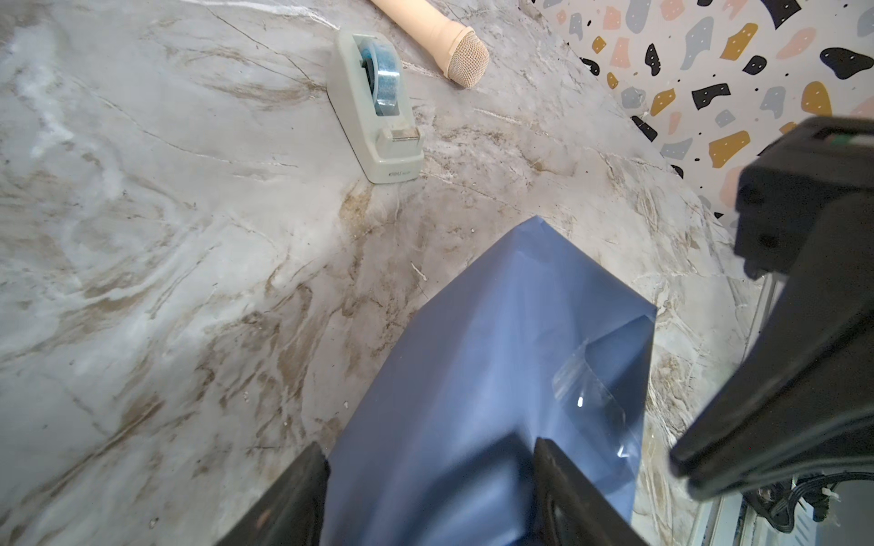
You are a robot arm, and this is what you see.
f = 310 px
<question>sideways move needed to align with the beige microphone-shaped stick? [mm] Roughly is fine. Reply in plain English.</question>
<answer>The left-right offset of the beige microphone-shaped stick with respect to the end effector is 36 mm right.</answer>
<question>how far left-right is the grey tape dispenser relative to the hand
[mm] Roughly is fine. Reply in plain English.</question>
<answer>I need to move sideways to line up with the grey tape dispenser, and the move is 48 mm left.</answer>
<question>vertical offset of the beige microphone-shaped stick from the tool axis in the gripper's own frame? [mm] Roughly is fine. Reply in plain English.</question>
<answer>The TCP, moving up or down in the tool frame to center on the beige microphone-shaped stick, needs to go 153 mm up.</answer>
<question>How far laterally do the gripper fingers have to travel to be aligned with the tape strip at (378,52)? [mm] Roughly is fine. Reply in plain English.</question>
<answer>Centering the tool tip on the tape strip at (378,52) calls for a sideways translation of 38 mm left.</answer>
